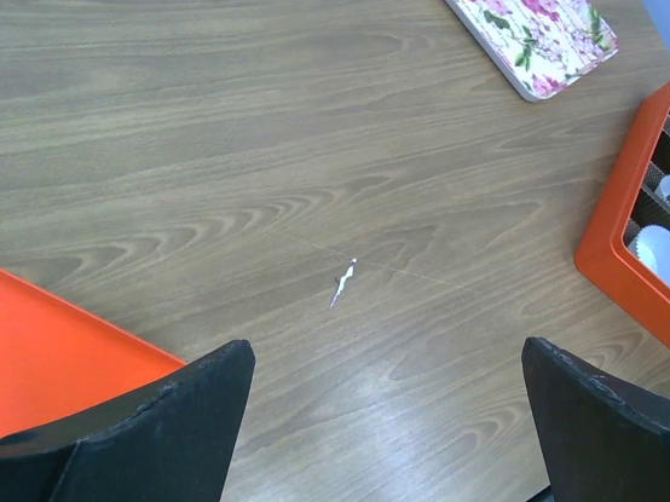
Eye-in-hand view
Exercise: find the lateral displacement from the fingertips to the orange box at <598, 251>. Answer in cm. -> right: 20.7
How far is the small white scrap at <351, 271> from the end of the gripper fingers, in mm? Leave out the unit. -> 246
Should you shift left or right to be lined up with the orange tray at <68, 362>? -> left
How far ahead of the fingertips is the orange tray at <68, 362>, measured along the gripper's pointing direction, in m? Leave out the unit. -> 0.074
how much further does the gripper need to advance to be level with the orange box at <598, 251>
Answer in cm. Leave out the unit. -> 24.7
